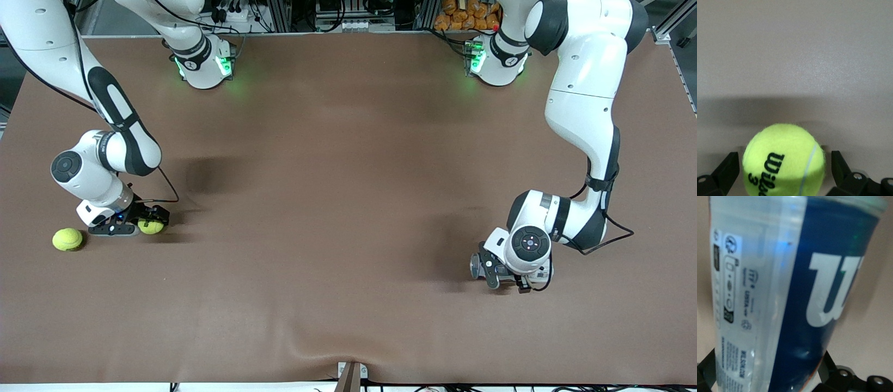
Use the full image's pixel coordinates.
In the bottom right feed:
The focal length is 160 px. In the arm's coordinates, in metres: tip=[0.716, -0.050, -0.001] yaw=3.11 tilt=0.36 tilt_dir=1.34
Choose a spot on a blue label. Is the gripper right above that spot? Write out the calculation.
Blue label: pixel (799, 285)
Going straight down, the gripper lands at: (772, 350)
Gap right in the picture ≈ 0.025 m
Gap up in the picture ≈ 0.099 m
Picture right, in the arm's axes = (cos(yaw), sin(yaw)) = (cos(3.11), sin(3.11)) = (-1.000, 0.032)
Picture up, in the arm's axes = (-sin(yaw), cos(yaw)) = (-0.032, -1.000)
Move = gap right × picture right + gap up × picture up = 0.025 × (-1.000, 0.032) + 0.099 × (-0.032, -1.000) = (-0.028, -0.098) m
Goal = tip + move = (0.716, -0.050) + (-0.028, -0.098) = (0.688, -0.148) m
Length of the move = √((-0.028)² + (-0.098)²) = 0.102 m
Lined up (within 0.02 m)? 0.102 ≥ 0.02, so no
